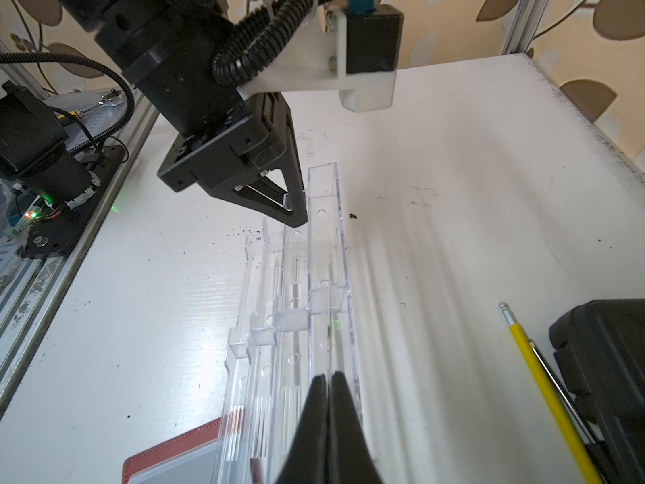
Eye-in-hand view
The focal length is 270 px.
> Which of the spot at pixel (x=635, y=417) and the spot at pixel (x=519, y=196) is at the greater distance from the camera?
The spot at pixel (x=519, y=196).
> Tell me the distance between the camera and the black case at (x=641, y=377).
0.171 m.
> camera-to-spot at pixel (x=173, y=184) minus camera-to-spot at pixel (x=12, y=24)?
-0.357 m.
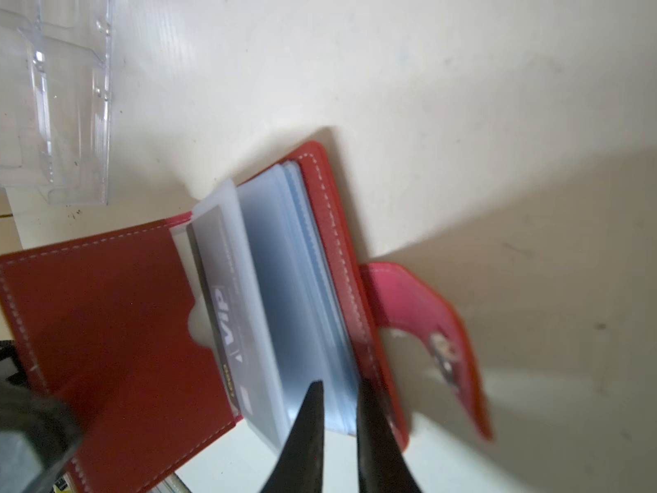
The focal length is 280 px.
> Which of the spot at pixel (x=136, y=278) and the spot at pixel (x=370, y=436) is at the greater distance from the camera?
The spot at pixel (x=136, y=278).
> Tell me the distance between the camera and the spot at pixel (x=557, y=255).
0.062 m.
